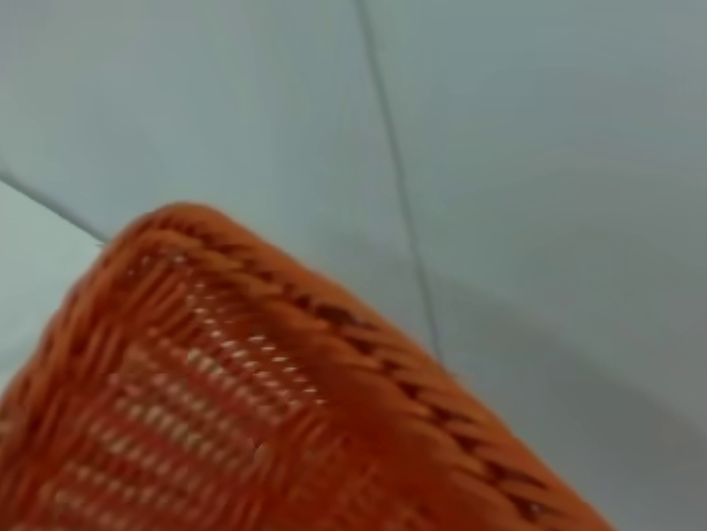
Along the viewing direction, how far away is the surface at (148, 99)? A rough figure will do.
About 59 cm.
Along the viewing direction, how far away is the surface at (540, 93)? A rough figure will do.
About 36 cm.
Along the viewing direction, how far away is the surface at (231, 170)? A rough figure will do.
About 56 cm.
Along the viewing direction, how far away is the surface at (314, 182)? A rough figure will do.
About 51 cm.
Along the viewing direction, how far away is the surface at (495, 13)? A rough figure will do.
About 36 cm.
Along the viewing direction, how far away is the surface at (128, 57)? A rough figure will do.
About 58 cm.
